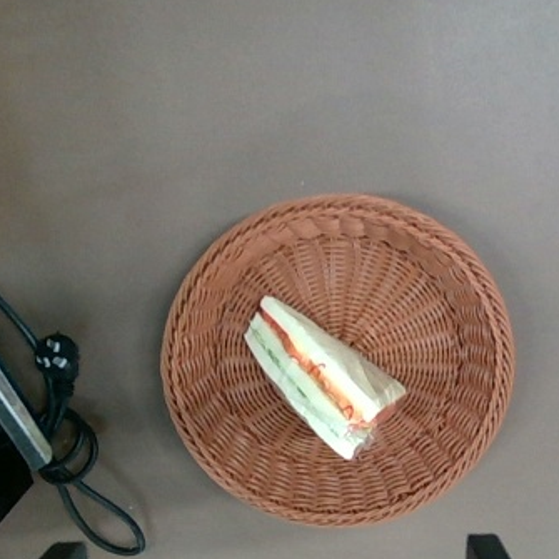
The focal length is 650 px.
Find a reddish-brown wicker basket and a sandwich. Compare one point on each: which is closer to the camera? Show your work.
Reddish-brown wicker basket: at (441, 276), depth: about 54.9 cm
Sandwich: at (321, 377), depth: about 49.8 cm
Comparison: 49.8 < 54.9
Answer: sandwich
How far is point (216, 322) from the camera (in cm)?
56.2
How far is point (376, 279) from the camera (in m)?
0.557
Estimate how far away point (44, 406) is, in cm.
59.2
